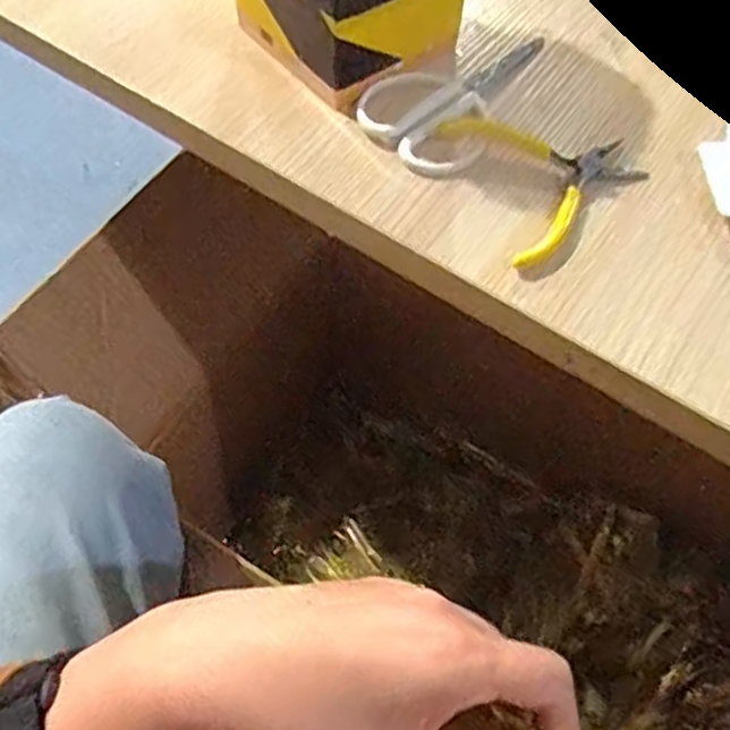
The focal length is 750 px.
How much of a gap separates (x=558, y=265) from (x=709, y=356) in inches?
3.42

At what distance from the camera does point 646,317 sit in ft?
1.24

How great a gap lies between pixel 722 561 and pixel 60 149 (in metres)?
1.36

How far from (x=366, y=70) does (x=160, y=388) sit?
33.6 cm

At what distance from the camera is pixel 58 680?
0.878ft

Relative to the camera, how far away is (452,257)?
39.5cm

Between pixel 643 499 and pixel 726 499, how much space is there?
86 mm

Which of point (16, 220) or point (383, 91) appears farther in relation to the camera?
point (16, 220)

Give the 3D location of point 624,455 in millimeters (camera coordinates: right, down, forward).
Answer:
(301, 105, 870)

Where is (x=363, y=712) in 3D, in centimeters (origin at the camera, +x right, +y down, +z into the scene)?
(-0.1, 11.6, 25.0)

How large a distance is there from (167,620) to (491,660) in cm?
11.8

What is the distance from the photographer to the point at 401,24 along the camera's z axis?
17.11 inches

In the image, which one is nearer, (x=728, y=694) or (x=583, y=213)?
(x=583, y=213)

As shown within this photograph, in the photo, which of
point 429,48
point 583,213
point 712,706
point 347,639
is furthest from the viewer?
point 712,706

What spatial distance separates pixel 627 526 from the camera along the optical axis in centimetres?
85.4

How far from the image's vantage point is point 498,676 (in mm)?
260

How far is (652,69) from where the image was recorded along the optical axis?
480mm

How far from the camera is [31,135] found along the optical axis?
1474mm

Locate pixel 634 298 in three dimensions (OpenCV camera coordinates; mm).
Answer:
(138, -34, 385)

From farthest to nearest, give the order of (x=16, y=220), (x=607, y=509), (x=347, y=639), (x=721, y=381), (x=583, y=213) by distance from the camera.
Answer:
(x=16, y=220) > (x=607, y=509) > (x=583, y=213) > (x=721, y=381) > (x=347, y=639)

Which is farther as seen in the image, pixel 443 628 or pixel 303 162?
pixel 303 162

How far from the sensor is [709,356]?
0.37 metres

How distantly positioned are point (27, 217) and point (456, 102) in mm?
1262
